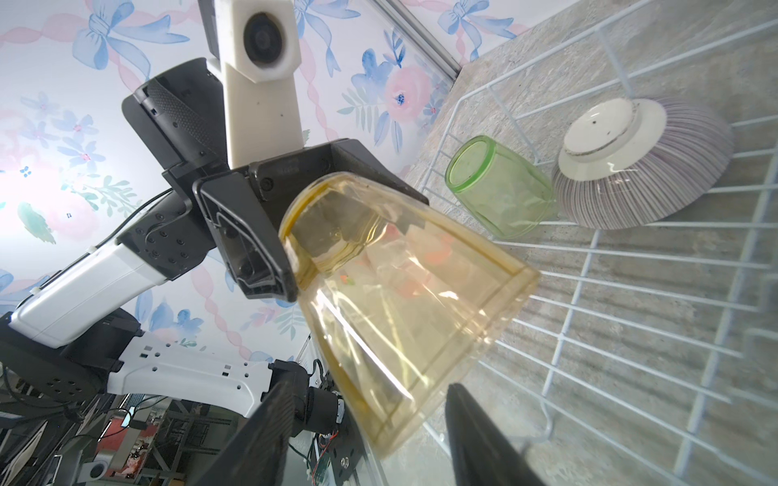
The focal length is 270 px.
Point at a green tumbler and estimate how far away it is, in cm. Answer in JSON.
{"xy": [501, 185], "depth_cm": 27.1}
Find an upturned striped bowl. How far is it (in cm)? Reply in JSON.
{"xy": [644, 168], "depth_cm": 19.4}
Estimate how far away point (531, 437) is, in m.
0.237
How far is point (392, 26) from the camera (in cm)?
68.5
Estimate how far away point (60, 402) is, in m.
0.348
